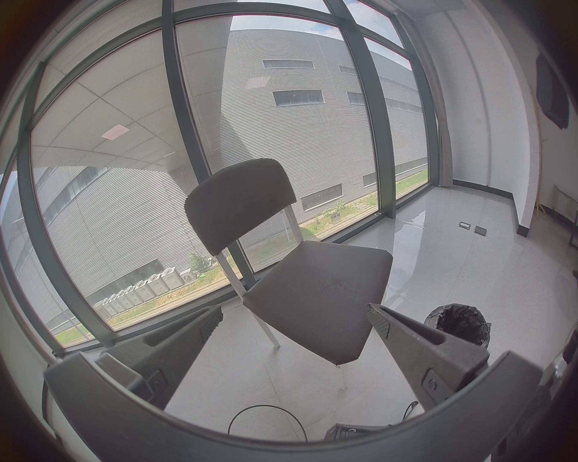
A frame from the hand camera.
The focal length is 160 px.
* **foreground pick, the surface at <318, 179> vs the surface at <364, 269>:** surface at <364, 269>
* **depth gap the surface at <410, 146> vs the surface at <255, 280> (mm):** 499
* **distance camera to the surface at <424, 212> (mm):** 1344
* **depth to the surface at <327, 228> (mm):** 1314
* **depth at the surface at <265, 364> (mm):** 594
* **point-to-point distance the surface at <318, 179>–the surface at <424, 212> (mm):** 1261
